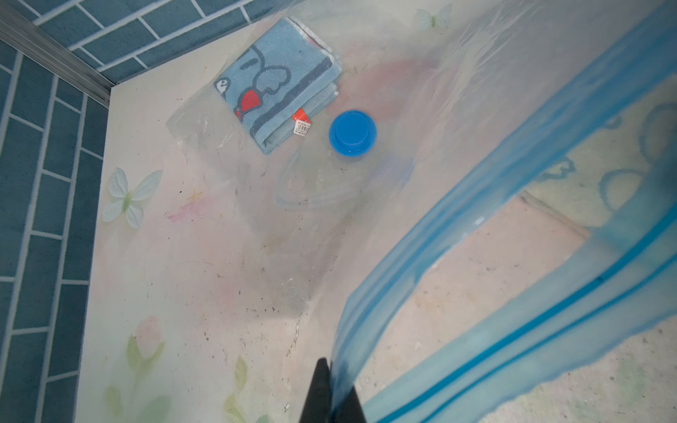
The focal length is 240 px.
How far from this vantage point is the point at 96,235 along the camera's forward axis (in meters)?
0.351

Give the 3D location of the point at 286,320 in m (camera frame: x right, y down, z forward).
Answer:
(-0.047, 0.095, 0.252)

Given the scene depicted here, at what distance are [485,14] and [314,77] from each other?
20.6cm

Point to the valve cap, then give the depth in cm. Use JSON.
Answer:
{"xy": [353, 133], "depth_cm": 26.1}

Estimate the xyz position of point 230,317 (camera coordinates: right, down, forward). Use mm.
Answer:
(-114, 98, 269)

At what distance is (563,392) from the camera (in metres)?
0.185

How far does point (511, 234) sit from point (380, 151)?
14.6 centimetres

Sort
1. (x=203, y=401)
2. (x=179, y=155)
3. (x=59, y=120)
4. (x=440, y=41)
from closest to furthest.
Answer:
(x=203, y=401)
(x=440, y=41)
(x=179, y=155)
(x=59, y=120)

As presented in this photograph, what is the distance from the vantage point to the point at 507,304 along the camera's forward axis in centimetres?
20.5

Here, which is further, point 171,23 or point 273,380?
point 171,23

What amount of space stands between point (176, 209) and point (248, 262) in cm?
13.5

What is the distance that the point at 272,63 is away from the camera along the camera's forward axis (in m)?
0.335

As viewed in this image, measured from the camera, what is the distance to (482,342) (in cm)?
20.4

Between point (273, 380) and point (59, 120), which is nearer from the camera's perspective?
point (273, 380)

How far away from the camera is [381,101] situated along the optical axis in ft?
0.914

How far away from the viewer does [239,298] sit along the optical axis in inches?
10.68

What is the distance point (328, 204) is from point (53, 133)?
0.478 metres

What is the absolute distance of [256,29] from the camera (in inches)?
14.26
